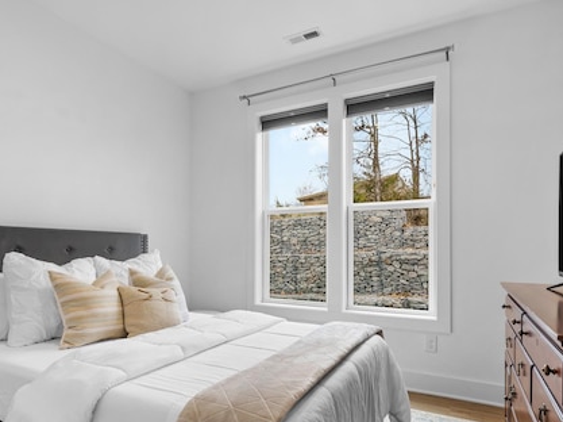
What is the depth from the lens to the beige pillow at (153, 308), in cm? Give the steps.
Opposite edges: (122, 312), (180, 312)
Actual size across the line of sight: about 34.2 cm
Size in the image = 180 - 122 = 58 px
Focal length: about 410 px
Distance from the camera = focal length * actual size / size in the image = 410 * 34.2 / 58 = 241.8 cm
